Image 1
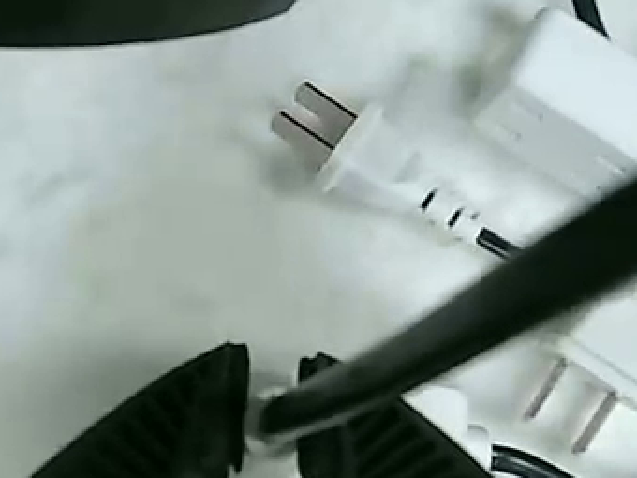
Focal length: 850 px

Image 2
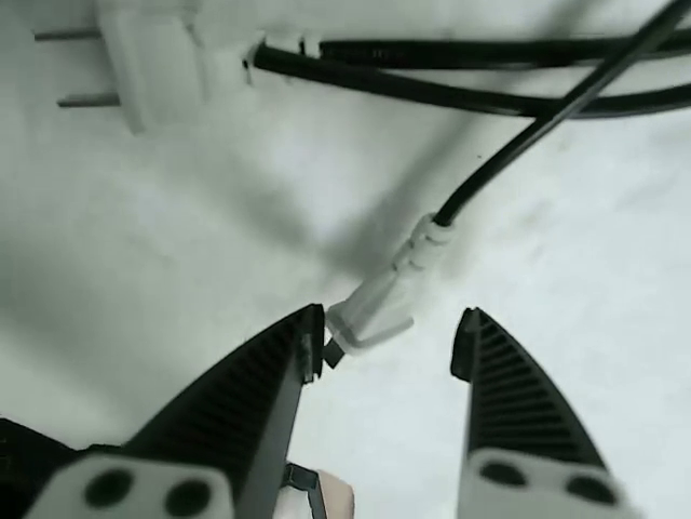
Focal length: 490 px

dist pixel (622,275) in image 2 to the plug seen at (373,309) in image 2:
64 mm.
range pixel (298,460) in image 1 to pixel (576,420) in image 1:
86 mm.
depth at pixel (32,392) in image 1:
184 mm.
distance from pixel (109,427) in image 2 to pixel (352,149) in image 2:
167 mm.
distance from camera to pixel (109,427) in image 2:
205 mm.
